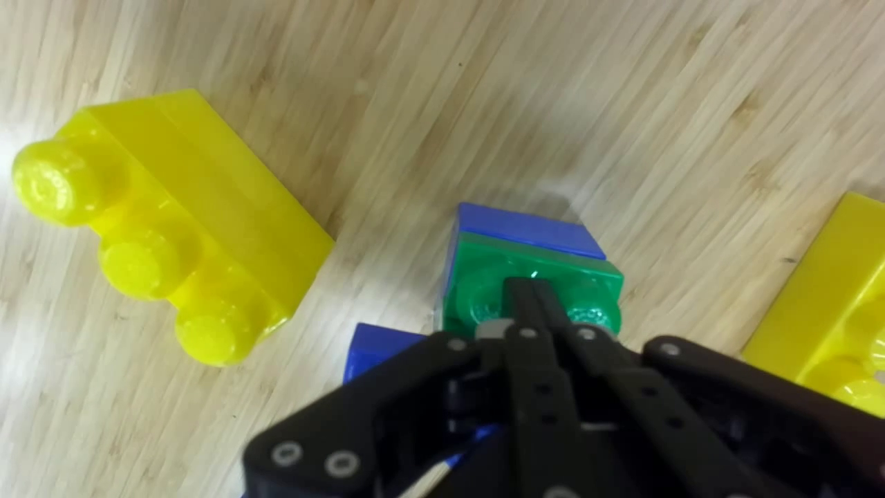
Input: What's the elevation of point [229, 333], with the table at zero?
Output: 94 mm.
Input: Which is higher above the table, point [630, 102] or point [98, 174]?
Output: Point [98, 174].
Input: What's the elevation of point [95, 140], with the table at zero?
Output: 75 mm.
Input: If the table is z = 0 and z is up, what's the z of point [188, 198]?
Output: 67 mm.
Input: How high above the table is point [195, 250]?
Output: 79 mm.
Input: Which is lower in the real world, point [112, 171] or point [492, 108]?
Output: Point [492, 108].
